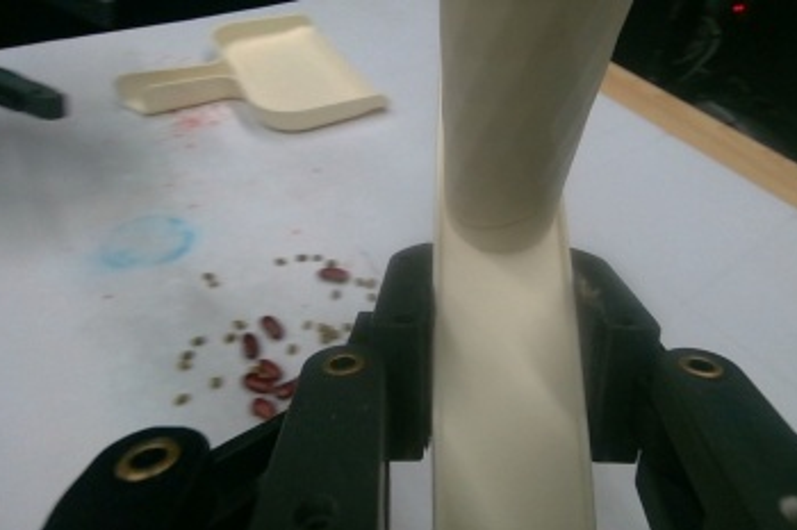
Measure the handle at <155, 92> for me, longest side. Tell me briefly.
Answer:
That's around 8.4 cm.
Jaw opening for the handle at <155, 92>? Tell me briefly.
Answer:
Around 3.0 cm across.
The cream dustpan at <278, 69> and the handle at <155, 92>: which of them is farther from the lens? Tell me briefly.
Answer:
It would be the cream dustpan.
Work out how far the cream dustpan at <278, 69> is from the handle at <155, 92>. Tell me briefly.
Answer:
About 10.6 cm.
